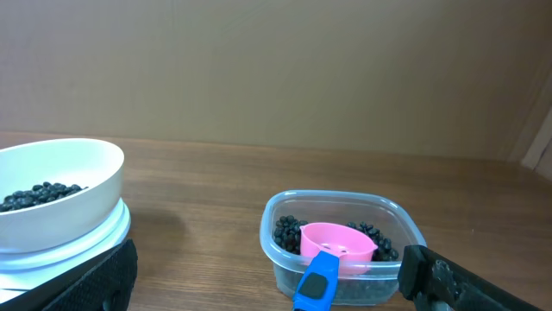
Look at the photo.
Could you estimate how far the pink scoop is from the fingertips of the gripper? Tell me briefly.

Looks like 9.5 inches.

Is the white bowl at pixel (81, 161) right of the gripper or left of it? Tell me briefly.

Left.

What's the depth to the white bowl at pixel (81, 161)? Answer in a sentence.

That's 14.8 inches.

